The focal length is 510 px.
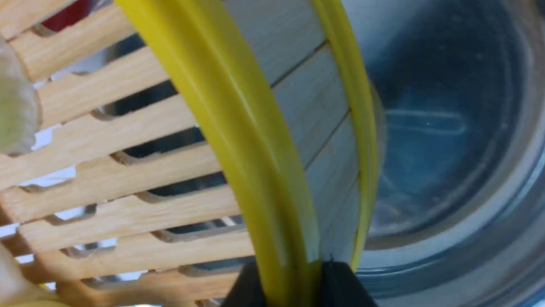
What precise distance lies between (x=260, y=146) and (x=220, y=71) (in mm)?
14

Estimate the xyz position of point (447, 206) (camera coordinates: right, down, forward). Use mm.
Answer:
(100, 30, 287)

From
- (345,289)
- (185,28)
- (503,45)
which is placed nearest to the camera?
(185,28)

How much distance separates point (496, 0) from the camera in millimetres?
252

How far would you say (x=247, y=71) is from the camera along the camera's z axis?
3.21 inches

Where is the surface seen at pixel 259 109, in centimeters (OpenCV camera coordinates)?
(-0.2, -0.7, 8.2)

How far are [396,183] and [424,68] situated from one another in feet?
0.218

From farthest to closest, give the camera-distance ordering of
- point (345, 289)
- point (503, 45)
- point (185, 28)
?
1. point (503, 45)
2. point (345, 289)
3. point (185, 28)

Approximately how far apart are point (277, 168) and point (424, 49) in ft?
0.686

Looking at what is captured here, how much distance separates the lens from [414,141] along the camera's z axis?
28.4 centimetres

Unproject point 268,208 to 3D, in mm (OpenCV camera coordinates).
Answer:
(-1, 9, 86)

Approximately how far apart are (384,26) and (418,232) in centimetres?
11.8

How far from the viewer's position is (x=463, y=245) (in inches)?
11.24

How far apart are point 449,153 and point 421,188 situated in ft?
0.082

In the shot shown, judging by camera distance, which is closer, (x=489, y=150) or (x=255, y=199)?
(x=255, y=199)

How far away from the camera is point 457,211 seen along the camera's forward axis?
0.285 m

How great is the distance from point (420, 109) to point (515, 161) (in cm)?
5.7

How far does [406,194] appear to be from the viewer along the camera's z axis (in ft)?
0.959

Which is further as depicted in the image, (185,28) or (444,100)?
(444,100)

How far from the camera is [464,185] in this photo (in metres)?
0.282

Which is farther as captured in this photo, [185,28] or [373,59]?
[373,59]

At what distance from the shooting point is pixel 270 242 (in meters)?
0.088

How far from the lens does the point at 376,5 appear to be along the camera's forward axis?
0.879ft
